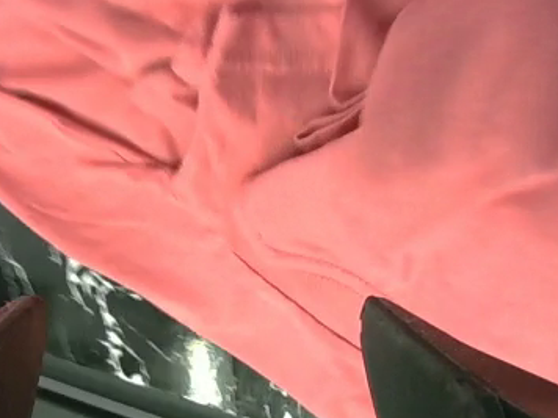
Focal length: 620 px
Do you know how far the fingertips are from the pink cloth at <284, 85> (centimetres)?
About 11.8cm.

